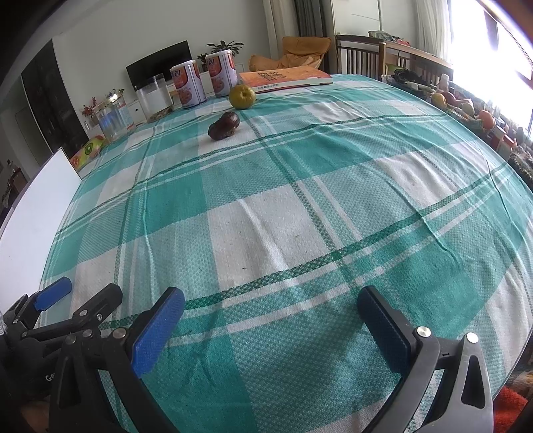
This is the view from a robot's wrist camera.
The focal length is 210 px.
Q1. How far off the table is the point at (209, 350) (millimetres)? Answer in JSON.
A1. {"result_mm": 0}

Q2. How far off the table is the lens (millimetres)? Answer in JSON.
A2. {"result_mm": 116}

